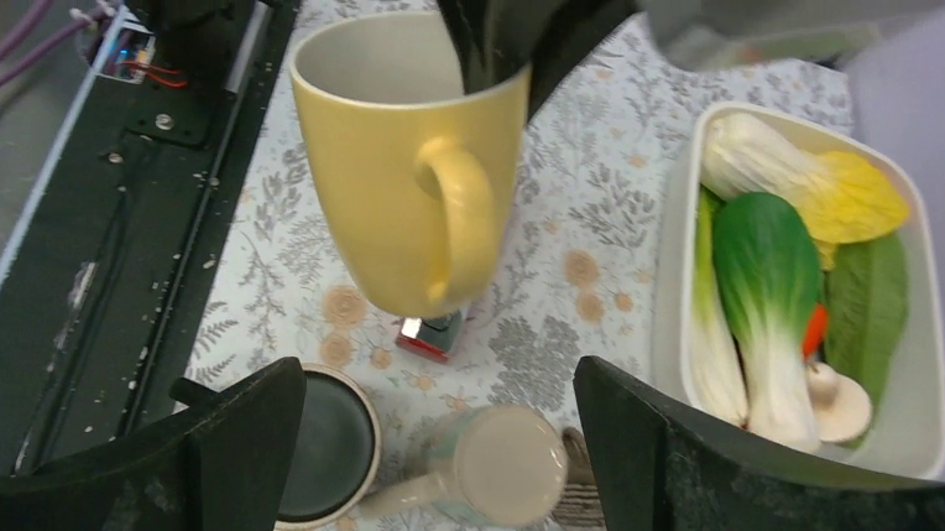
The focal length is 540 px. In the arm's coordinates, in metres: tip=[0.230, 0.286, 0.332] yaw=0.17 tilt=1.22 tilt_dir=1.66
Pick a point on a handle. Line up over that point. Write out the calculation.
Handle: pixel (449, 161)
Going straight down, the gripper lands at: (367, 438)
Error right in the picture ≈ 0.000 m
Error up in the picture ≈ 0.060 m
Picture right, in the arm's axes = (cos(yaw), sin(yaw)) = (cos(0.17), sin(0.17)) = (0.986, 0.169)
Picture up, in the arm's axes = (-sin(yaw), cos(yaw)) = (-0.169, 0.986)
Move = error right · picture right + error up · picture up = 0.000 · (0.986, 0.169) + 0.060 · (-0.169, 0.986) = (-0.010, 0.059) m
New position = tip + move = (0.230, 0.286) + (-0.010, 0.059) = (0.220, 0.345) m
Length of the move = √((-0.010)² + 0.059²) = 0.060 m
Lined up before the move (within 0.02 m)? 0.060 ≥ 0.02, so no
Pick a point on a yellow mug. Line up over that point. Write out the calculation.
Yellow mug: pixel (412, 142)
Going straight down, the gripper lands at: (367, 438)
Error right in the picture ≈ -0.011 m (measured parallel to the ground, though from here the point appears right of the landing spot)
Error up in the picture ≈ 0.065 m
Picture right, in the arm's axes = (cos(yaw), sin(yaw)) = (cos(0.17), sin(0.17)) = (0.986, 0.169)
Picture up, in the arm's axes = (-sin(yaw), cos(yaw)) = (-0.169, 0.986)
Move = error right · picture right + error up · picture up = -0.011 · (0.986, 0.169) + 0.065 · (-0.169, 0.986) = (-0.022, 0.062) m
New position = tip + move = (0.230, 0.286) + (-0.022, 0.062) = (0.208, 0.348) m
Length of the move = √((-0.022)² + 0.062²) = 0.066 m
Lined up before the move (within 0.02 m)? 0.066 ≥ 0.02, so no
